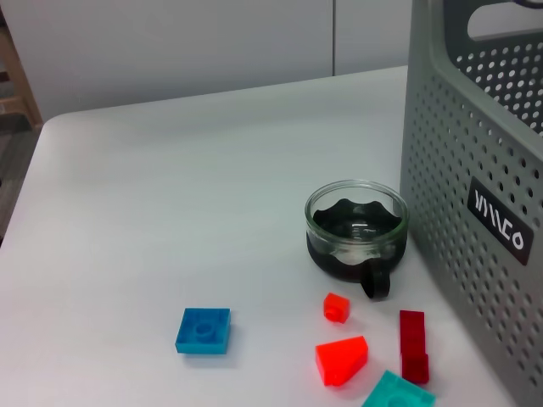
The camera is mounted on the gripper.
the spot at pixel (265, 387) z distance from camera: 0.316 m
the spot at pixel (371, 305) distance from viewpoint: 0.362 m
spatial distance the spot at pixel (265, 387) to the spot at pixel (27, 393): 0.150 m
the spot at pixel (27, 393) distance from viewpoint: 0.325 m
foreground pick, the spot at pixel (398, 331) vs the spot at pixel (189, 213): the spot at pixel (398, 331)
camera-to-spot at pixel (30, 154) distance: 2.114 m
